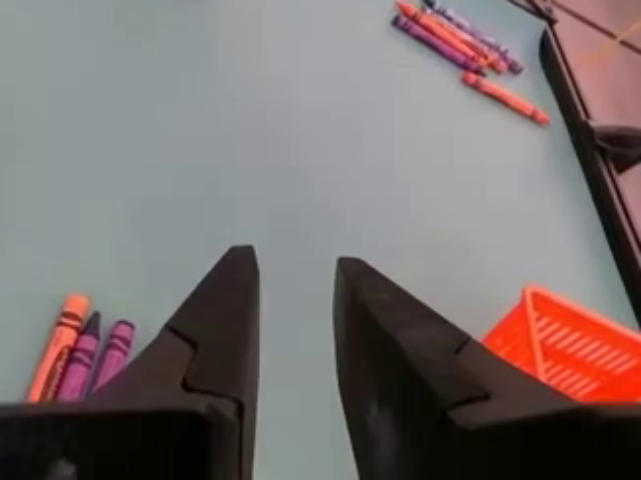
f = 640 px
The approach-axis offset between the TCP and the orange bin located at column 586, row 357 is 180 mm.
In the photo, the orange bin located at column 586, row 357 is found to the right of the gripper.
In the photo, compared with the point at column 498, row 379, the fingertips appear higher.
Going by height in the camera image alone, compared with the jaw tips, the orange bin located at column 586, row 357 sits lower.
